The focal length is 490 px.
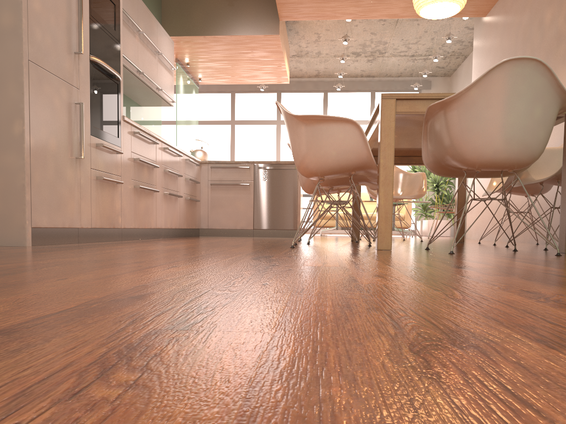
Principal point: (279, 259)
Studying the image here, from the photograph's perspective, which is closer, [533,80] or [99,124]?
[533,80]

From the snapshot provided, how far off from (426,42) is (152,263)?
28.1ft

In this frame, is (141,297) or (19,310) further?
(141,297)

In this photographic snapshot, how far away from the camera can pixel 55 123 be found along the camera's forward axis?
2601 millimetres

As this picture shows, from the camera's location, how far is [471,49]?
8850mm

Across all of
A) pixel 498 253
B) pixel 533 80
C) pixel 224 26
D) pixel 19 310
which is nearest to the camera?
pixel 19 310

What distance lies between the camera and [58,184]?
8.66 ft

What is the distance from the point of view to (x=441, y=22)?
7699 millimetres

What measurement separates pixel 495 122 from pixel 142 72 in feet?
11.6

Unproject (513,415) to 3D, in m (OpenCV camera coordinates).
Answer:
(0.13, 0.09, 0.28)

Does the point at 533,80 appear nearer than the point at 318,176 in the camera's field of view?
Yes

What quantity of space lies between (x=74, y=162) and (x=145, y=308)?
2484mm

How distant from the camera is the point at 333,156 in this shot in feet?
8.81

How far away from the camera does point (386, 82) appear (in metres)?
10.5

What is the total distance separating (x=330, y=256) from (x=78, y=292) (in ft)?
3.99

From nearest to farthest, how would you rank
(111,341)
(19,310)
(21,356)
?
(21,356) → (111,341) → (19,310)

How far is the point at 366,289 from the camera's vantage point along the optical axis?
87 cm

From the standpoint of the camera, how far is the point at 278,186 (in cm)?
573

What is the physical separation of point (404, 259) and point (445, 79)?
9.97 meters

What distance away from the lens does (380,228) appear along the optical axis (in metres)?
2.56

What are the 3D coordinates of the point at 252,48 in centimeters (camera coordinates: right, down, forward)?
(-37, -295, 682)

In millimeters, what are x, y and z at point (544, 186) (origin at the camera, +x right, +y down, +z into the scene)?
(2078, -572, 3821)

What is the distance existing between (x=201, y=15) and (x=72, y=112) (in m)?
4.32
